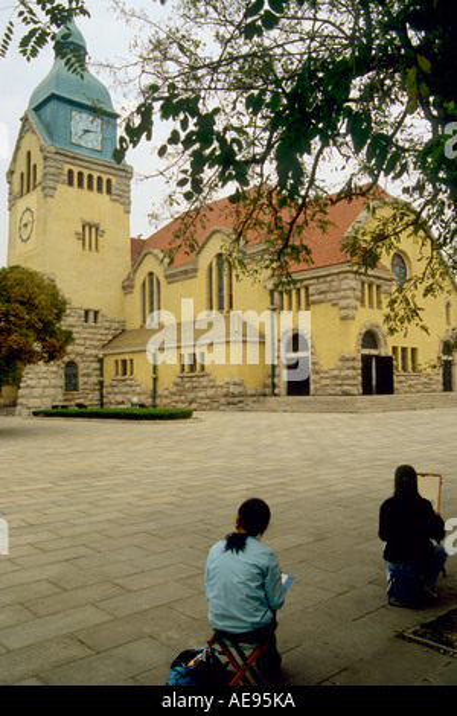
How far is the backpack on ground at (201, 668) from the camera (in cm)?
289.5
